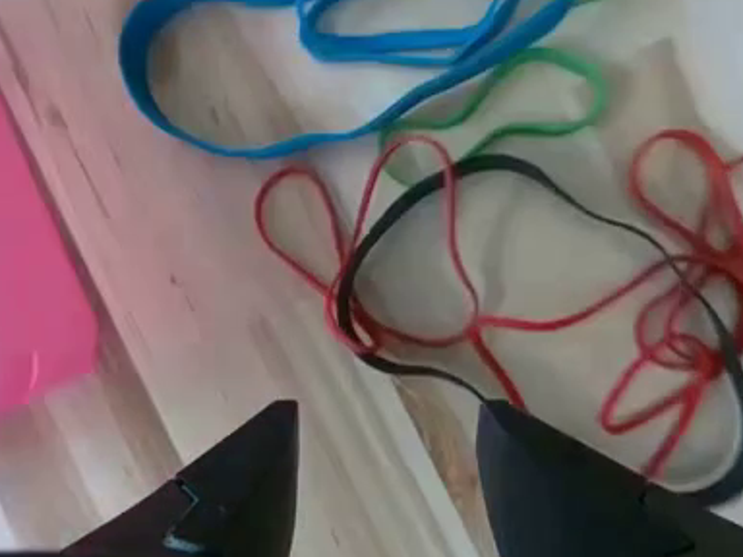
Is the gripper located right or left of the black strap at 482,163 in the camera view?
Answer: Left
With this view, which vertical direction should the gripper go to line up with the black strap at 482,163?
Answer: Up
